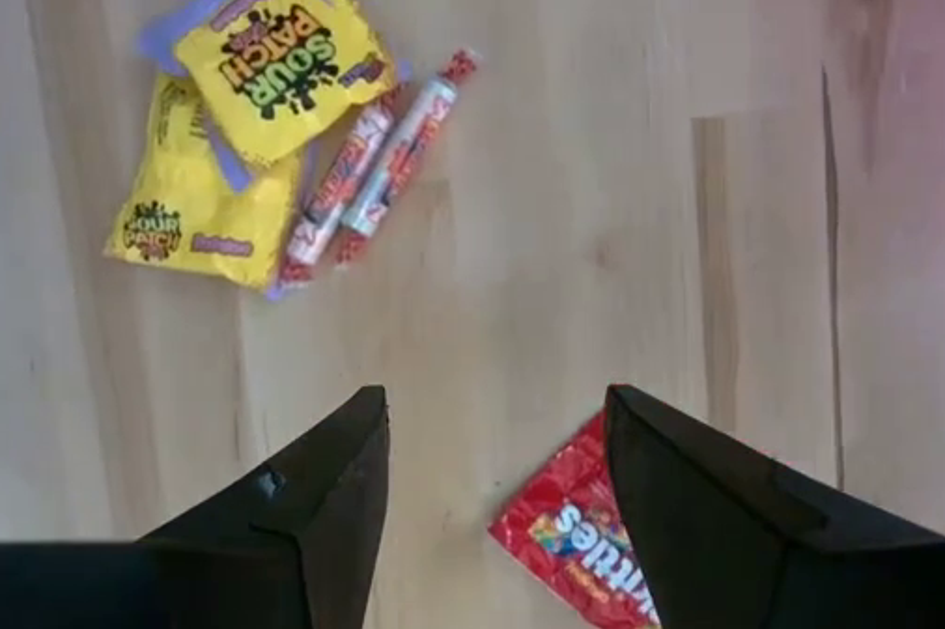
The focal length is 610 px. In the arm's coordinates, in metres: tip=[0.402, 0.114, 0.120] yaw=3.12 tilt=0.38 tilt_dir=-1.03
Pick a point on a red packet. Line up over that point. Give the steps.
Red packet: pixel (579, 532)
Going straight down, the gripper lands at: (551, 351)
Offset right in the image ≈ 0.011 m
Offset up in the image ≈ -0.068 m
Image right, in the arm's axes = (cos(yaw), sin(yaw)) = (cos(3.12), sin(3.12)) = (-1.000, 0.022)
Image up, in the arm's axes = (-sin(yaw), cos(yaw)) = (-0.022, -1.000)
Move = offset right × image right + offset up × image up = 0.011 × (-1.000, 0.022) + (-0.068) × (-0.022, -1.000) = (-0.010, 0.068) m
New position = tip + move = (0.402, 0.114) + (-0.010, 0.068) = (0.392, 0.182) m
Length of the move = √((-0.010)² + 0.068²) = 0.069 m
Lined up before the move (within 0.02 m)? 0.069 ≥ 0.02, so no
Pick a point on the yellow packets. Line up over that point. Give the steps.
Yellow packets: pixel (254, 68)
Going straight down, the gripper lands at: (551, 351)
Offset right in the image ≈ -0.102 m
Offset up in the image ≈ 0.100 m
Image right, in the arm's axes = (cos(yaw), sin(yaw)) = (cos(3.12), sin(3.12)) = (-1.000, 0.022)
Image up, in the arm's axes = (-sin(yaw), cos(yaw)) = (-0.022, -1.000)
Move = offset right × image right + offset up × image up = -0.102 × (-1.000, 0.022) + 0.100 × (-0.022, -1.000) = (0.100, -0.102) m
New position = tip + move = (0.402, 0.114) + (0.100, -0.102) = (0.502, 0.012) m
Length of the move = √(0.100² + (-0.102)²) = 0.143 m
Lined up before the move (within 0.02 m)? 0.143 ≥ 0.02, so no
